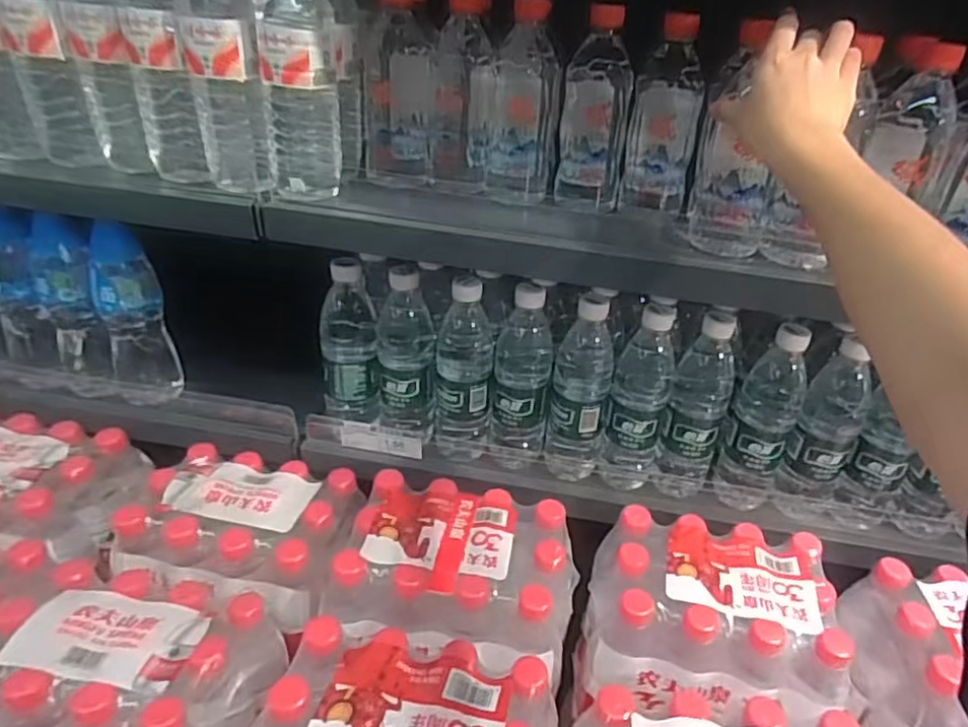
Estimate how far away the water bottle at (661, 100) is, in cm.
66.3
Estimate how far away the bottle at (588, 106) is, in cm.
66.3
